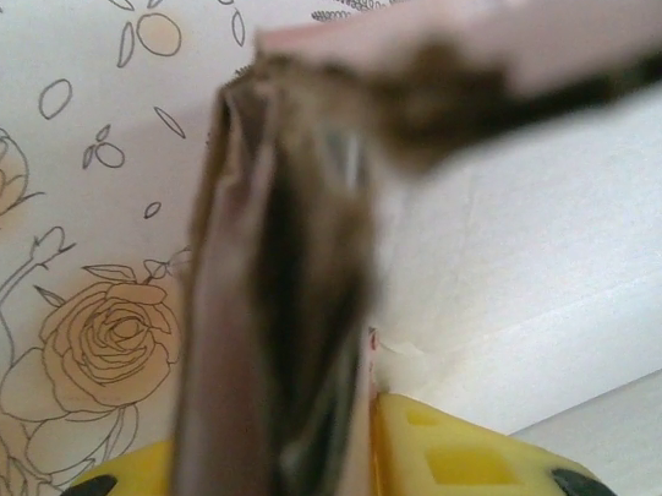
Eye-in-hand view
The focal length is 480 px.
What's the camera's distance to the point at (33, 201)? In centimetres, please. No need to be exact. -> 9cm
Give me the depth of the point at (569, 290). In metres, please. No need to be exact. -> 0.15m
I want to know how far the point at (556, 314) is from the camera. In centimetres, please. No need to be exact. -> 15cm
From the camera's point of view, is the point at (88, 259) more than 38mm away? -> yes
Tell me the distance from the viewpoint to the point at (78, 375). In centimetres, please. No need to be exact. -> 9cm
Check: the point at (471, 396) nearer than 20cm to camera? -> yes
